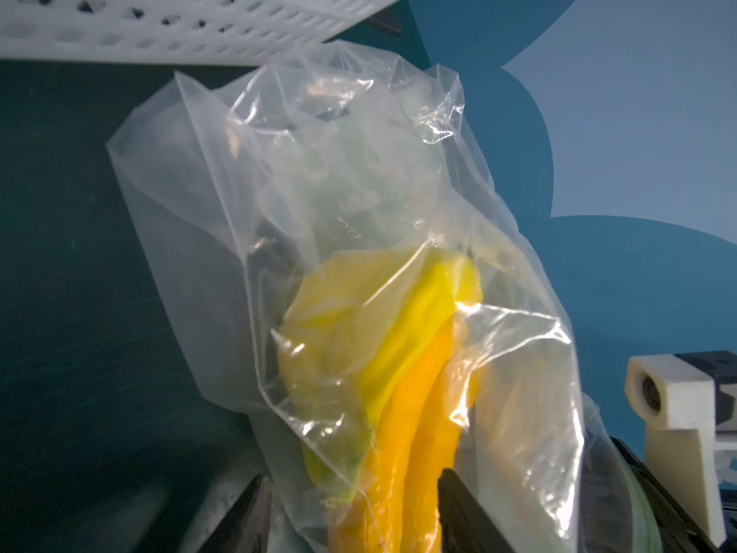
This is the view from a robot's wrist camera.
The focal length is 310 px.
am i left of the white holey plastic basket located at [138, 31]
No
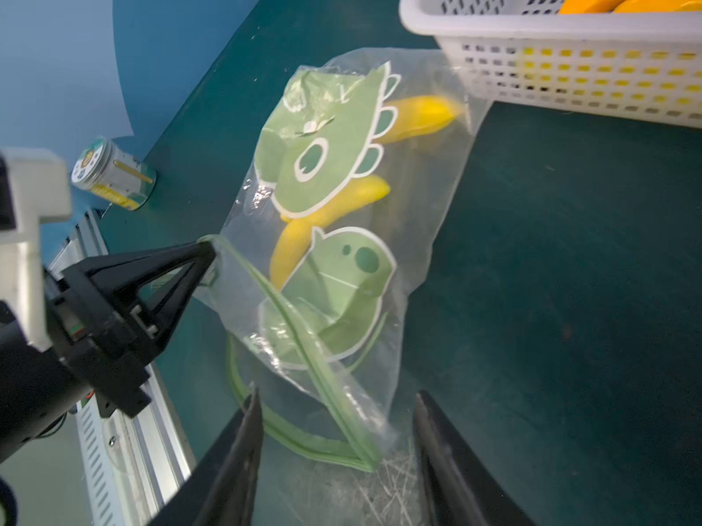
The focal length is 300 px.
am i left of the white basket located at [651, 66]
Yes
